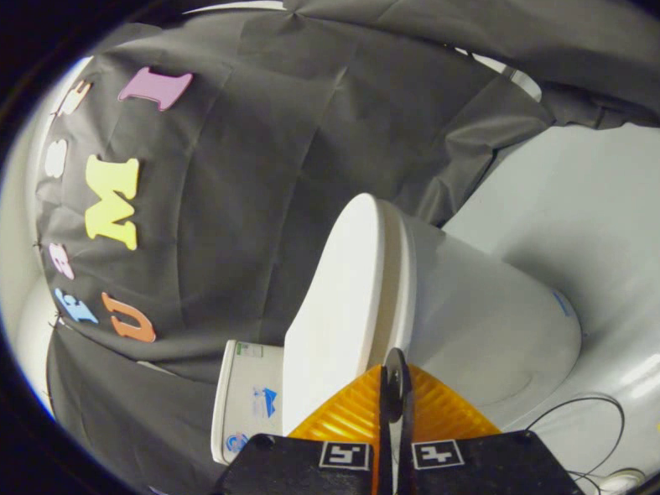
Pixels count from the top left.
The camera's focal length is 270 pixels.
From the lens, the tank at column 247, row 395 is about 0.460 metres away.
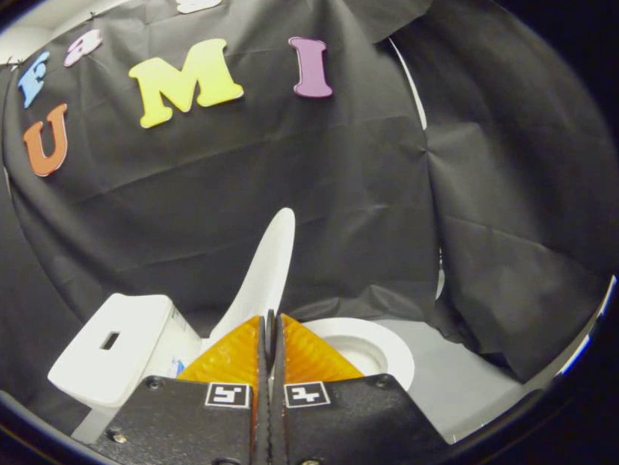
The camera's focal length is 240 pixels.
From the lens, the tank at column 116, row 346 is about 0.286 metres away.
